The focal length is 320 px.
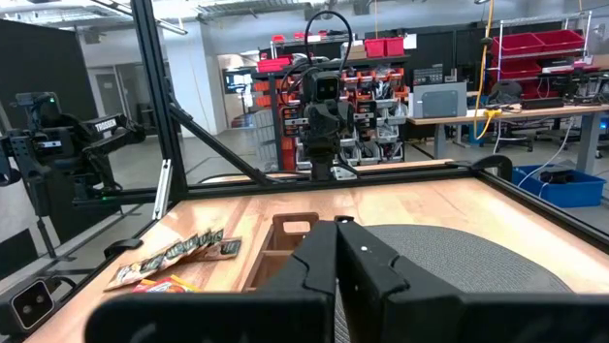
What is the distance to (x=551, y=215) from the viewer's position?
0.499 metres

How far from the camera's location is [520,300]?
36mm

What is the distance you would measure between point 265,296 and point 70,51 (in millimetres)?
2879

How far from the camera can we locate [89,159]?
2.448 ft

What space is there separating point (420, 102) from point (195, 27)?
11.384 ft

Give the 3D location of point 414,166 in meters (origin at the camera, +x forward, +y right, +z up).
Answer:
(0.816, 0.284, 0.014)

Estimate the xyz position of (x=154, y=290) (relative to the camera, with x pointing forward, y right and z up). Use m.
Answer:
(0.401, -0.191, -0.151)

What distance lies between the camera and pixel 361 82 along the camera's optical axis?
202.9 centimetres

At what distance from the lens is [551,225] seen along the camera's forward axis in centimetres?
48.1

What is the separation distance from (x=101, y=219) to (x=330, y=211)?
2.775 m

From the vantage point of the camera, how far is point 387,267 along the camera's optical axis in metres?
0.069

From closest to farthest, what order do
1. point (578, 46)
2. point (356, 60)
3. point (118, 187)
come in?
point (118, 187)
point (356, 60)
point (578, 46)

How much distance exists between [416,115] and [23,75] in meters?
2.416

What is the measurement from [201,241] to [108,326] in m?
0.488

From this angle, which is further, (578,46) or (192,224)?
(578,46)

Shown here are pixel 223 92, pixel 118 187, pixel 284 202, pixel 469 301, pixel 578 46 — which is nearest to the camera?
pixel 469 301

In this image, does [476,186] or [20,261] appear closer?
[476,186]

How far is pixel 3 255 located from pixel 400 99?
2750 mm

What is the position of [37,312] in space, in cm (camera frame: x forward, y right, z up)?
(37.2, -31.7, -16.7)

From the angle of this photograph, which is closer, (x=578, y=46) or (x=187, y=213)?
(x=187, y=213)

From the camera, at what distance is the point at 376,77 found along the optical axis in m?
2.015

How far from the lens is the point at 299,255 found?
76 mm

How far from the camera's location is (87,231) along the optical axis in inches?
101.21
